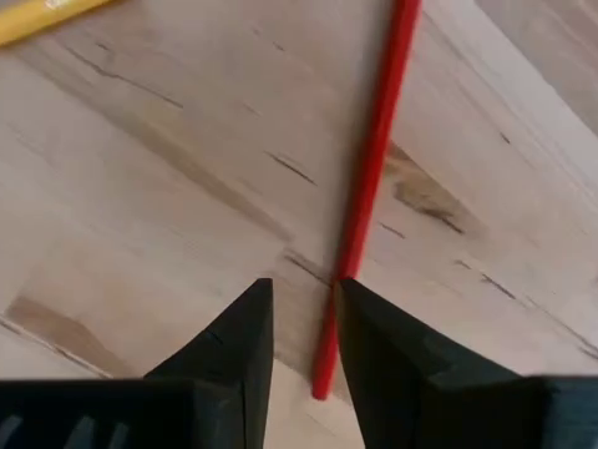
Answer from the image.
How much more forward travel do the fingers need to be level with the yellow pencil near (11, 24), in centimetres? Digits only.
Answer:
2.6
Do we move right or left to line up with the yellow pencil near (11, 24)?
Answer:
left
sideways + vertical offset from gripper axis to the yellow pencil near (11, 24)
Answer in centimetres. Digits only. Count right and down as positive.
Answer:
-8.1, -6.9
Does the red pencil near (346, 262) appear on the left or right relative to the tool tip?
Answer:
right
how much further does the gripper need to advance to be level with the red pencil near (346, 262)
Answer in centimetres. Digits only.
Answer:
3.3
